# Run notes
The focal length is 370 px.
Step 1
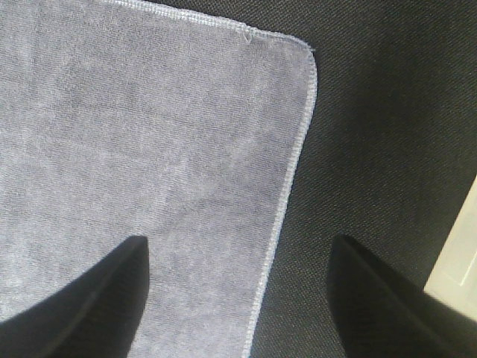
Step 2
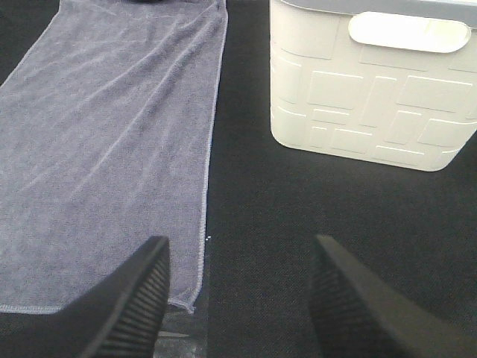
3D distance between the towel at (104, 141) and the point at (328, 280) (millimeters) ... 423
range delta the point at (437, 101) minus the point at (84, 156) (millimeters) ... -104
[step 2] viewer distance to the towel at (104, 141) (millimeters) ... 472
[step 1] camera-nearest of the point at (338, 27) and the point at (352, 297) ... point at (352, 297)
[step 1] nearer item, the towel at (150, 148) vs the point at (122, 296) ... point at (122, 296)
